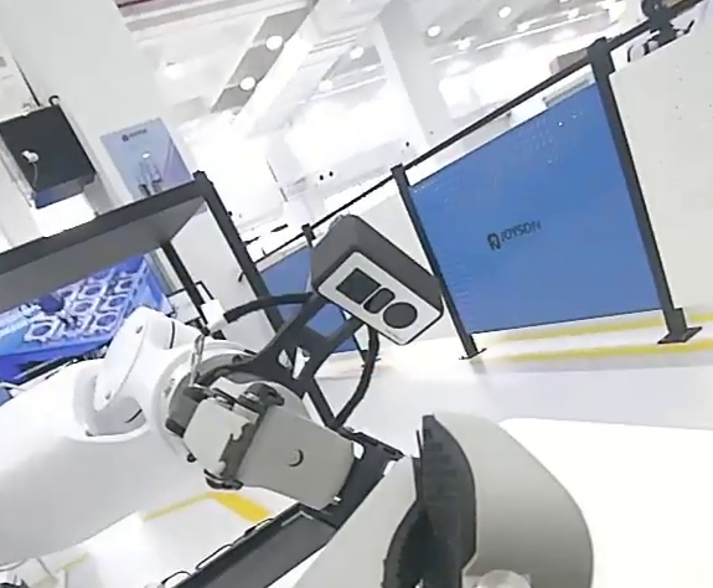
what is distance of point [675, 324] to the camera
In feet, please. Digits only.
6.7
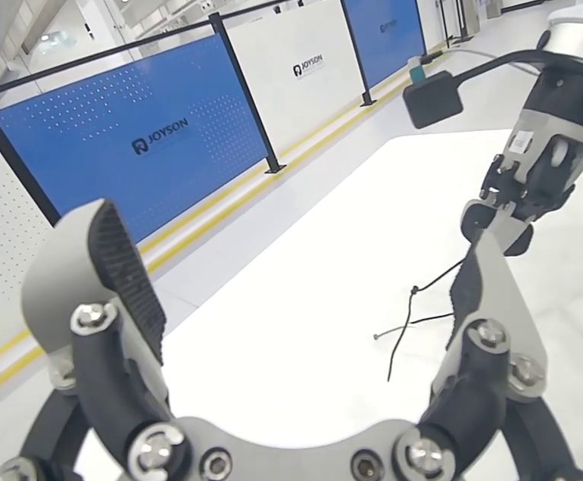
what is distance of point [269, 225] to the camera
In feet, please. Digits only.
6.6
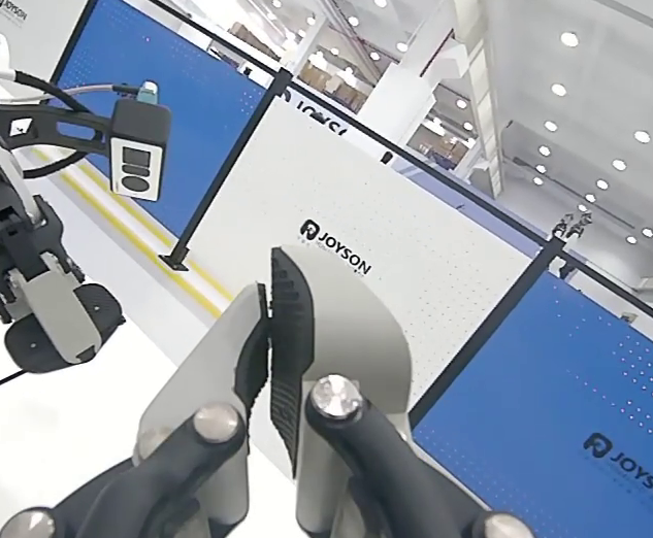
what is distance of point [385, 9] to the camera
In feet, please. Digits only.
20.0
